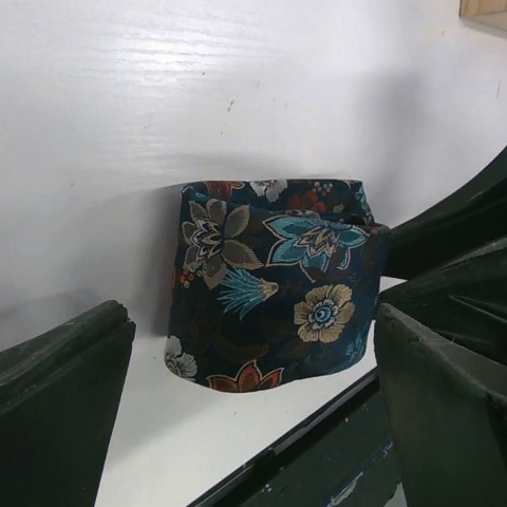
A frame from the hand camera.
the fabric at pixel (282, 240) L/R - right
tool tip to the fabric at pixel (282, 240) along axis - 20mm
